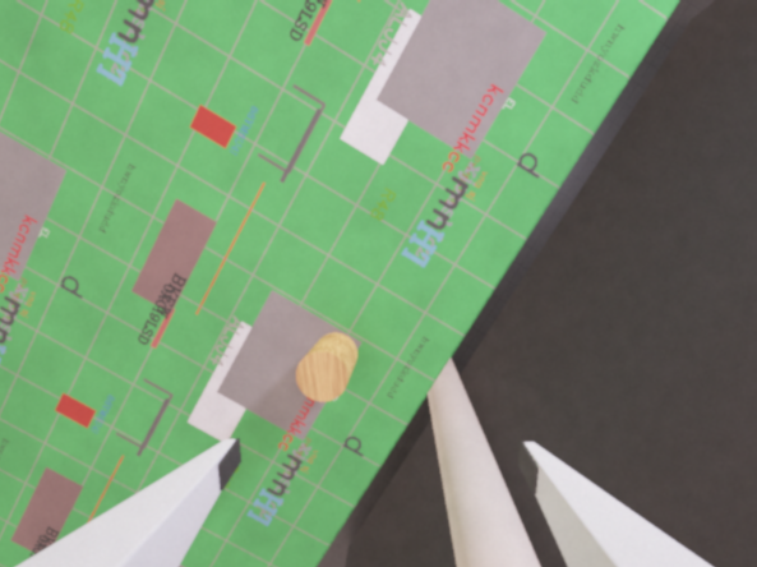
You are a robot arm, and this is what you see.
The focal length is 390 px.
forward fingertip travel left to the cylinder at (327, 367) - 12.5 centimeters.
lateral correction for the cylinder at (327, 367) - Left.
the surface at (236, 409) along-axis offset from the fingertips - 18.0 centimeters.
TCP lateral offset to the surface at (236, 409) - Left: 12.6 centimeters.
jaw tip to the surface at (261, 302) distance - 21.1 centimeters.
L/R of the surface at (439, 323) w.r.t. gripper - Right.
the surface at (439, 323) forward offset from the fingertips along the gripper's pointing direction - 18.0 centimeters.
